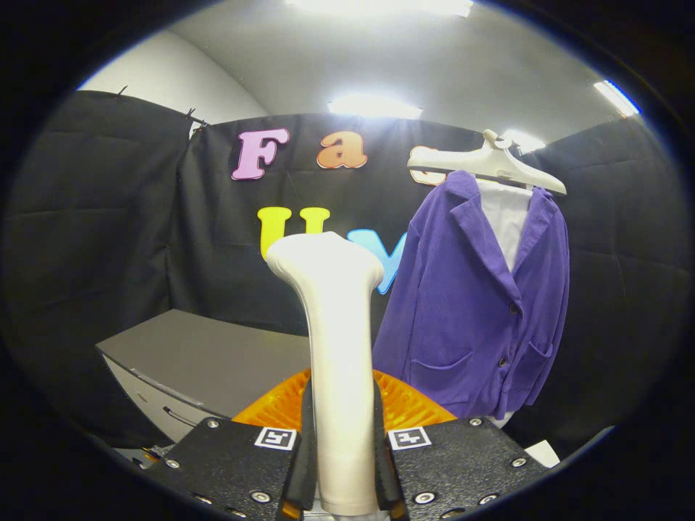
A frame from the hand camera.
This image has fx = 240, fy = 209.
Estimate depth: the steamer handle near [337, 347]. I need it in m.
Answer: 0.114
Check which of the spot at [314, 276] and the spot at [227, 340] is farther from the camera.
Answer: spot at [227, 340]
Give me the range from the camera to the spot at [318, 229]. I need it in m.
Answer: 0.993
How far apart, point to point, are the spot at [314, 276] and the steamer handle near [337, 347]? I need it in m.
Answer: 0.049
